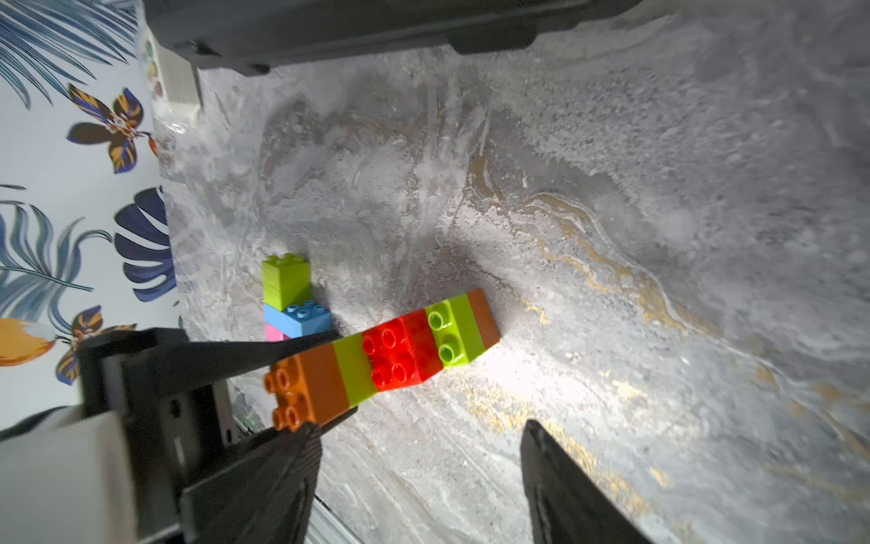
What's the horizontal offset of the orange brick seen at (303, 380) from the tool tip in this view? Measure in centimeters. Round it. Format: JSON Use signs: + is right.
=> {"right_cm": -5}
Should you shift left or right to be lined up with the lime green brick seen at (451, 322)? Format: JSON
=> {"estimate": "right"}
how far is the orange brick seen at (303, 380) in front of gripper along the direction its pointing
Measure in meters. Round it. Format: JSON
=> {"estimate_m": 0.04}
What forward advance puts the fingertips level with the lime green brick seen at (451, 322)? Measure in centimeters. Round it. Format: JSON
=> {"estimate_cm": 6}
